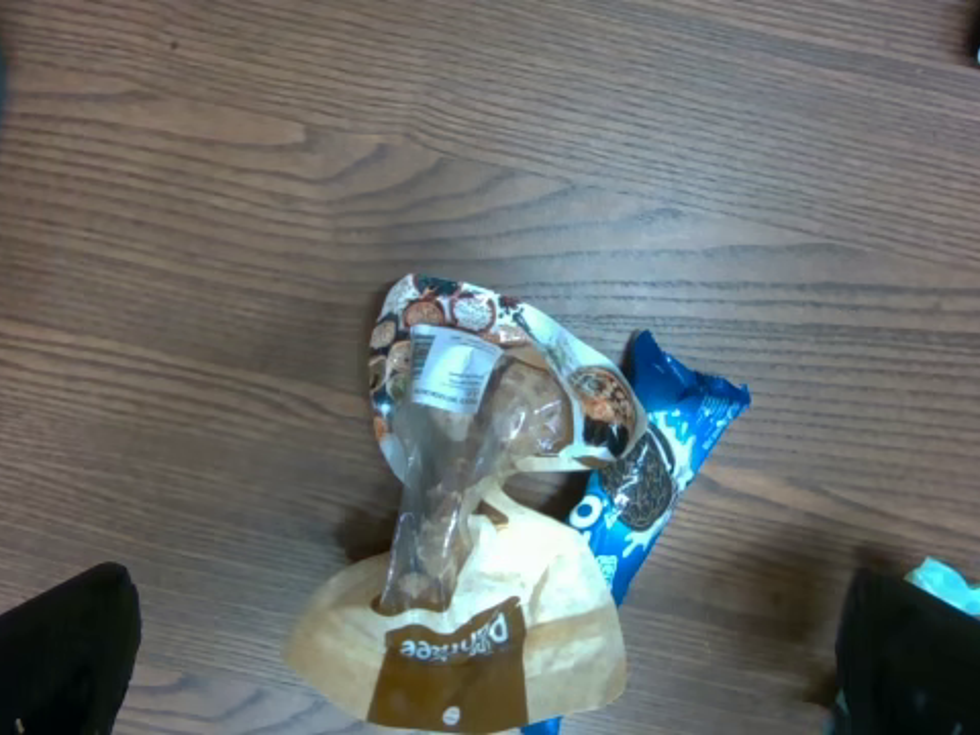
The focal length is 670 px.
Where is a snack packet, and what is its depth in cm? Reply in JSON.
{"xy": [456, 640], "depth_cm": 29.1}
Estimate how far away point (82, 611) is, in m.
0.08
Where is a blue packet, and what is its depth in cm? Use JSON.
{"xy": [695, 401], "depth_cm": 29.9}
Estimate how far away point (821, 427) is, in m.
0.33
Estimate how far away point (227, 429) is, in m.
0.33
